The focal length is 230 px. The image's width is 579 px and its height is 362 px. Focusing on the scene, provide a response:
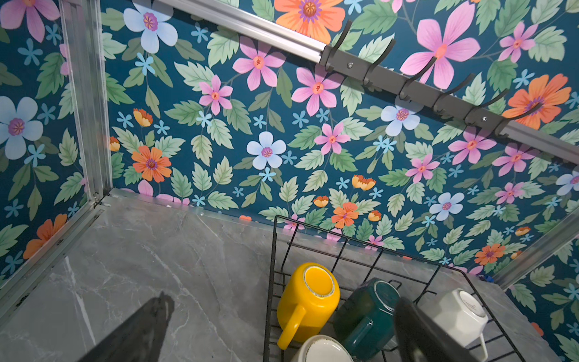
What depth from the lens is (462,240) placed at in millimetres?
705

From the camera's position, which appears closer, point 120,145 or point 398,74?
point 398,74

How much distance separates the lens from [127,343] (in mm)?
70

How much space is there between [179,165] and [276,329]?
0.382 m

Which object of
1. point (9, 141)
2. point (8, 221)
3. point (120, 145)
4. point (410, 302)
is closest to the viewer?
point (410, 302)

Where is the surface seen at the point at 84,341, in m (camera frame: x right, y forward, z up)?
(-0.281, 0.306, -0.206)

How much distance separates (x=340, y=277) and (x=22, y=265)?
2.020ft

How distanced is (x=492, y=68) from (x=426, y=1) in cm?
18.9

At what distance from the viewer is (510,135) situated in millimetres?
492

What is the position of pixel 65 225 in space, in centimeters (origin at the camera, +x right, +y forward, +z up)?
(-46.6, 46.1, -8.6)

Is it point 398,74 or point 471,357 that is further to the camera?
point 398,74

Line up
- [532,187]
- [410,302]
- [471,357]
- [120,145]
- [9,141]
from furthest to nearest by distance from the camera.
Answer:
[532,187] → [120,145] → [9,141] → [410,302] → [471,357]

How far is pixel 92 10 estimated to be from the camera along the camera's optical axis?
36.8cm

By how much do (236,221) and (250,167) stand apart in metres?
0.139

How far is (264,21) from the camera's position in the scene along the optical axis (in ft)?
1.232

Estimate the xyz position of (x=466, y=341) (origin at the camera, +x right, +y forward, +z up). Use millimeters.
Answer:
(304, 413, -259)

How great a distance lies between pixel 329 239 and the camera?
657mm

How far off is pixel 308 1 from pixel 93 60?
1.279ft

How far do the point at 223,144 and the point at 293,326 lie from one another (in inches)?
14.10

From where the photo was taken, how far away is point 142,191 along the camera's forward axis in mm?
557

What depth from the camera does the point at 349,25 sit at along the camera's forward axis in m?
0.342

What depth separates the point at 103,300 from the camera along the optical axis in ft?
1.146

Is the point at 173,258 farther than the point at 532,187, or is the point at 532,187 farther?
the point at 532,187
